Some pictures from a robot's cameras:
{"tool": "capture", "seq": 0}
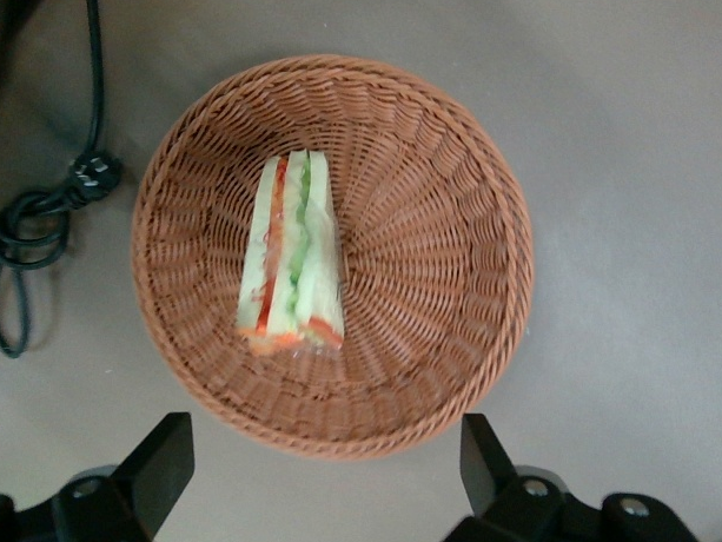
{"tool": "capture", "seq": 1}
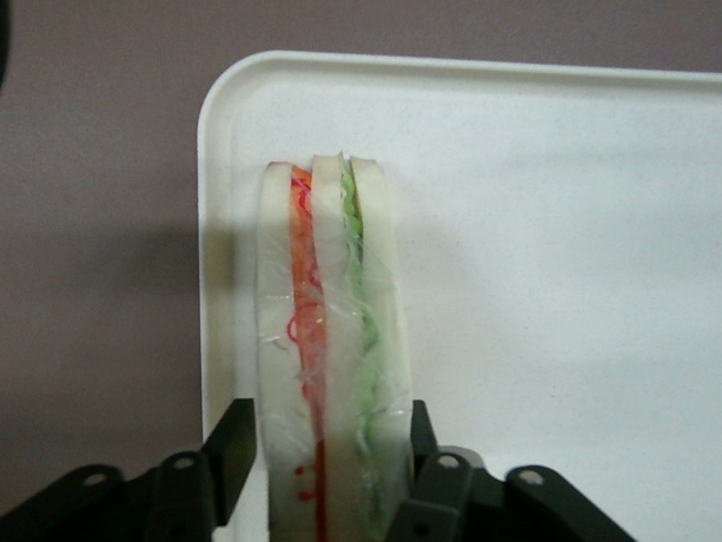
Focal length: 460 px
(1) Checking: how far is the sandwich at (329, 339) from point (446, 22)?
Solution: A straight line from the sandwich at (329, 339) to point (446, 22) would be 0.140 meters long.
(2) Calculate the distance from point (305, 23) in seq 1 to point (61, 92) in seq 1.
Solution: Measured point to point, point (305, 23) in seq 1 and point (61, 92) in seq 1 are 0.107 meters apart.
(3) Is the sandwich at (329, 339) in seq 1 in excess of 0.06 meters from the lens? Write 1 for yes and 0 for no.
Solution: 1
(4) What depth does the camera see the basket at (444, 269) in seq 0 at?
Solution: The distance between the lens and the basket at (444, 269) in seq 0 is 0.350 meters.
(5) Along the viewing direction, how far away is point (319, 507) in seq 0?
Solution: Point (319, 507) in seq 0 lies at roughly 0.424 meters from the camera.
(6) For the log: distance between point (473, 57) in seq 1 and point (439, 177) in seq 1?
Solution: Going straight from point (473, 57) in seq 1 to point (439, 177) in seq 1 covers 0.051 meters.
